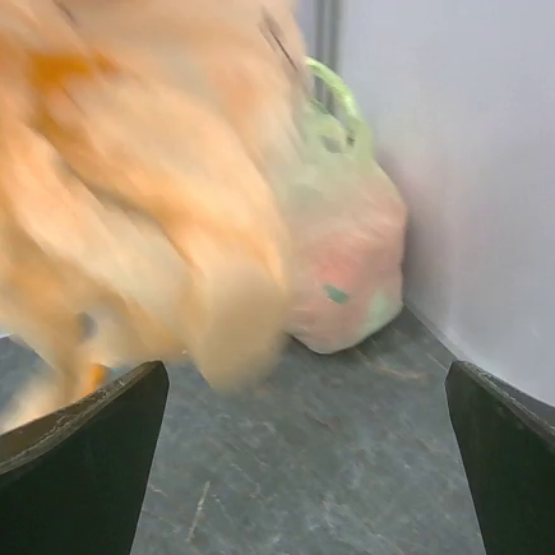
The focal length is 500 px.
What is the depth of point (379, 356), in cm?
69.5
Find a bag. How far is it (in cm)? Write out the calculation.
Location: (345, 209)
Edges: (345, 84), (345, 348)
Apparent size = 348 - 84 = 264 px
Real size ≈ 32.0 cm
Distance from the camera = focal length * real size / apparent size = 500 * 32.0 / 264 = 60.6 cm
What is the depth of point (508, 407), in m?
0.107
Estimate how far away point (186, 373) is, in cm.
66.8
